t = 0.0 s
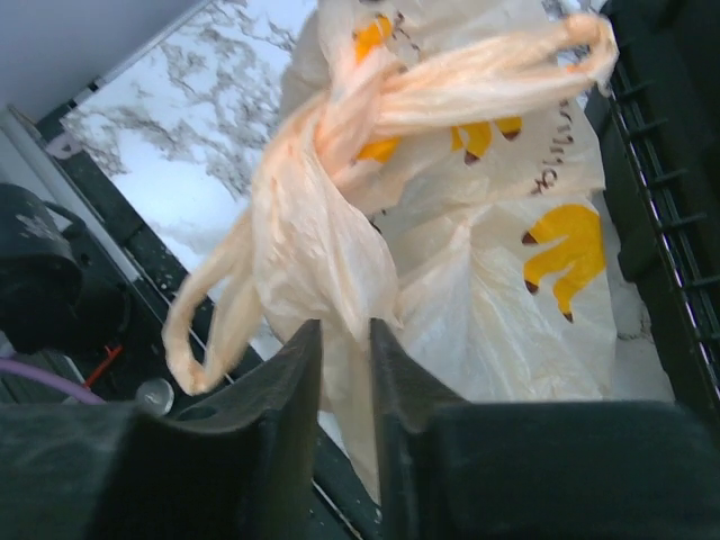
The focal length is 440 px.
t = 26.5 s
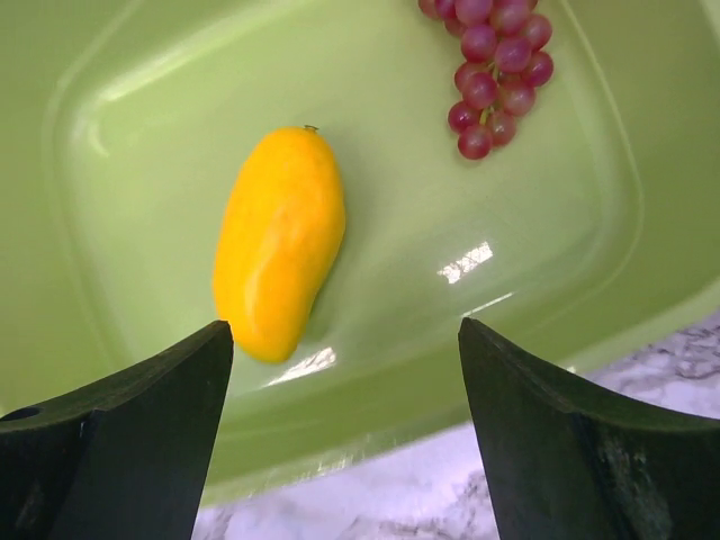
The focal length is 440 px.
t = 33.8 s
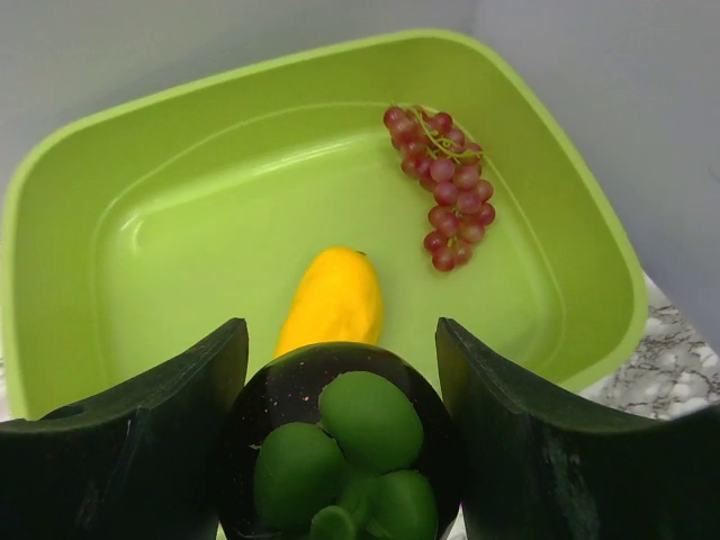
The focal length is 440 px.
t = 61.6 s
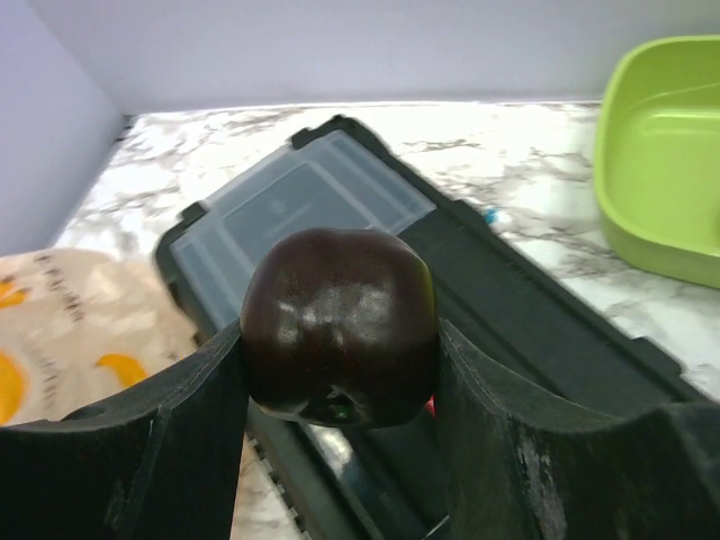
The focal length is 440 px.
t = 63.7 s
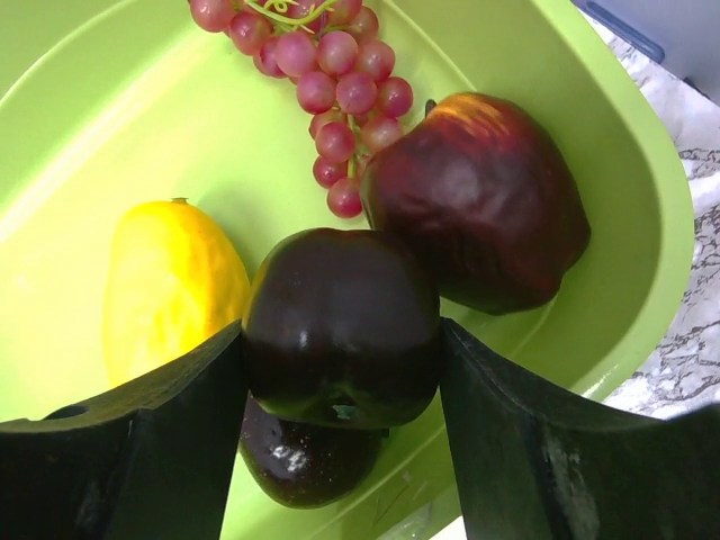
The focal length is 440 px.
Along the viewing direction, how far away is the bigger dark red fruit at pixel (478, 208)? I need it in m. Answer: That's 0.144m.
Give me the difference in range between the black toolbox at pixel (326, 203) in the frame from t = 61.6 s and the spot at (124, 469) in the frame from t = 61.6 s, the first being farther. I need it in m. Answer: My estimate is 0.211m.
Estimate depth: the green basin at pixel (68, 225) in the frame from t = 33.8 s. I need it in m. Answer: It's roughly 0.300m from the lens.
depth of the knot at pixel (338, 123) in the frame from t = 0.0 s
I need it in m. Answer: Depth: 0.172m.
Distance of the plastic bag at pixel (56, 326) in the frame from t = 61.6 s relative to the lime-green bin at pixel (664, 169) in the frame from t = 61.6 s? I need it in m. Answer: 0.604m or so.
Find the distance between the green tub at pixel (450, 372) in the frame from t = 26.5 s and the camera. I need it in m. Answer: The camera is 0.214m from the green tub at pixel (450, 372) in the frame from t = 26.5 s.
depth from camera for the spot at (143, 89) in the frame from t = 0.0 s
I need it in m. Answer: 0.452m, roughly.
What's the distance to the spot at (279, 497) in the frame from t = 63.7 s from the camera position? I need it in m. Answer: Close to 0.164m.
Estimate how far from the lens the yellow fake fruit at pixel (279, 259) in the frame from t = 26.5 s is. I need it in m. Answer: About 0.211m from the camera.
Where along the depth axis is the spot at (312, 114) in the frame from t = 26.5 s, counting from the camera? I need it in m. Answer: Somewhere near 0.267m.
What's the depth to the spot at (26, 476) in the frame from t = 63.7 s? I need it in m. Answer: Somewhere near 0.051m.
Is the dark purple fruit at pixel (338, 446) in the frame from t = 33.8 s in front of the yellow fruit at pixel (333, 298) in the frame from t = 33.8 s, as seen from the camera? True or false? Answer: True
